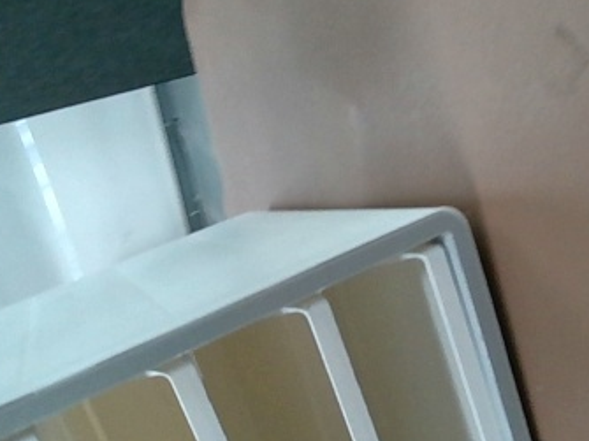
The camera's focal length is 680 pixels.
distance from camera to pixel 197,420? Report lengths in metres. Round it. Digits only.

0.30

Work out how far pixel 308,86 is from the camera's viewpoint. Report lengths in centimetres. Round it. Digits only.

48

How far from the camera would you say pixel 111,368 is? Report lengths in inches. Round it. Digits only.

11

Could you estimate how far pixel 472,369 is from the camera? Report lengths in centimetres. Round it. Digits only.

35

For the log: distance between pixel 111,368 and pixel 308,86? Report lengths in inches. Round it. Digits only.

10

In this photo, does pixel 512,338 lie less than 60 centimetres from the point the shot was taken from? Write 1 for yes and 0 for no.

1

